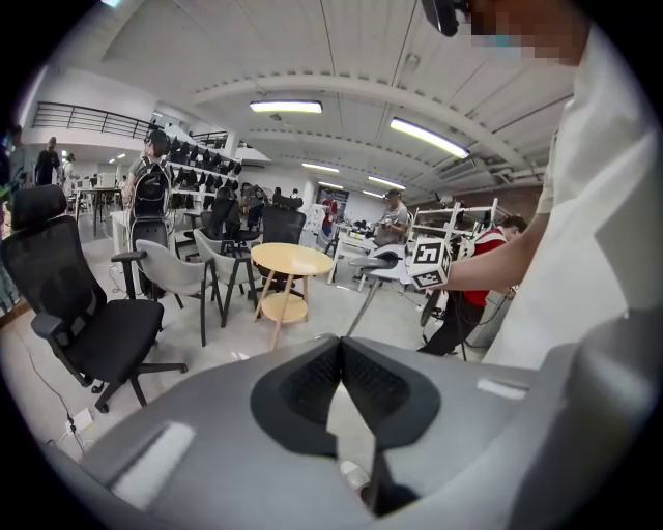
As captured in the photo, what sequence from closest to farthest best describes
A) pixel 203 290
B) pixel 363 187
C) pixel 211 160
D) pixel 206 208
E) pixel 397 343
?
pixel 203 290
pixel 397 343
pixel 211 160
pixel 206 208
pixel 363 187

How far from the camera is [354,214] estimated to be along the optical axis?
15.623 feet

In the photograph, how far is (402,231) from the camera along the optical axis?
206.1cm

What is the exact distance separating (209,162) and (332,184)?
3.50 meters

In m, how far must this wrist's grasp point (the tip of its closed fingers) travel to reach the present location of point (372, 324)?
1.75

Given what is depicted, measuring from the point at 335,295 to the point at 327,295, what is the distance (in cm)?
10.9

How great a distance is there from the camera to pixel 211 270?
91.5cm

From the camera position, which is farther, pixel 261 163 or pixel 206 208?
pixel 261 163

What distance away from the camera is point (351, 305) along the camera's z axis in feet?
6.47

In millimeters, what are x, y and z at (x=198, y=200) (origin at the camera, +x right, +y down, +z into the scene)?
(-2572, -1214, 2279)

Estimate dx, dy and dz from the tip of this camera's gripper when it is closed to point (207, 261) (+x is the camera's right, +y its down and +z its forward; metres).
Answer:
(-0.815, -0.071, 0.726)

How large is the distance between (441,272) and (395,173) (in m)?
5.04

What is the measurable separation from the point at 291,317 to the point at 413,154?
3.85 metres

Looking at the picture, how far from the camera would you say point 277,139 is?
3081 millimetres

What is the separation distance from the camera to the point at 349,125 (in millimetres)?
2383

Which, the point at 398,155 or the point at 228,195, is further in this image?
the point at 398,155

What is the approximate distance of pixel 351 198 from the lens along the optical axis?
4691 millimetres

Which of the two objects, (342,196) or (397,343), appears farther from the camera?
(342,196)

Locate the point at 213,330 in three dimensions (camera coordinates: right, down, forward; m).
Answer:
(-0.969, 0.538, 1.018)

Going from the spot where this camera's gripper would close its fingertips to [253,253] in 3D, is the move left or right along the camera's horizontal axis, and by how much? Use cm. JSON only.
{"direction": "left", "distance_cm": 52.6}

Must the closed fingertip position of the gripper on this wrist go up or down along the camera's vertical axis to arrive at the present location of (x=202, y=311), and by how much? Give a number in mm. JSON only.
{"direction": "down", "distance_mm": 261}

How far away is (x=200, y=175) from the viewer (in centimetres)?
201.0

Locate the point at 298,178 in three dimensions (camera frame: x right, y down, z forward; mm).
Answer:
(-1173, -2852, 4733)

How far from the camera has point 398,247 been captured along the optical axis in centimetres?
36.2

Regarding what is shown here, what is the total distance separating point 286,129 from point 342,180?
7.386 feet

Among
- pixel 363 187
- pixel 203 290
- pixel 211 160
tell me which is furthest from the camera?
pixel 363 187

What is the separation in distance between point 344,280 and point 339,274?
20.9 centimetres
